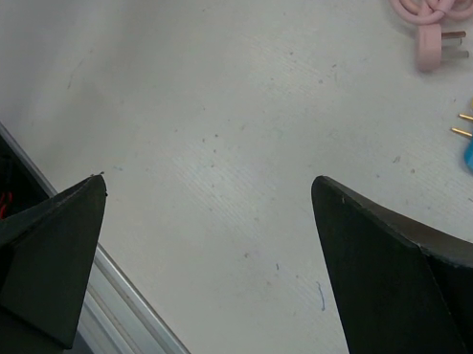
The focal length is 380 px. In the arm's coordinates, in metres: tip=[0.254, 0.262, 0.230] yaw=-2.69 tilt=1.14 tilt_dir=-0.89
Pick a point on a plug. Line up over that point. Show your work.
Plug: pixel (437, 45)
Spot straight below the gripper: (316, 205)
Gap right in the image ≈ 0.105 m
Gap up in the image ≈ 0.118 m
Image right, in the arm's axes = (cos(yaw), sin(yaw)) = (cos(-2.69), sin(-2.69)) = (-0.900, -0.436)
Image up, in the arm's axes = (-sin(yaw), cos(yaw)) = (0.436, -0.900)
Move = gap right × image right + gap up × image up = 0.105 × (-0.900, -0.436) + 0.118 × (0.436, -0.900) = (-0.043, -0.152) m
New position = tip + move = (0.254, 0.262) + (-0.043, -0.152) = (0.211, 0.110) m
Length of the move = √((-0.043)² + (-0.152)²) = 0.158 m
Lined up before the move (within 0.02 m)? 0.158 ≥ 0.02, so no
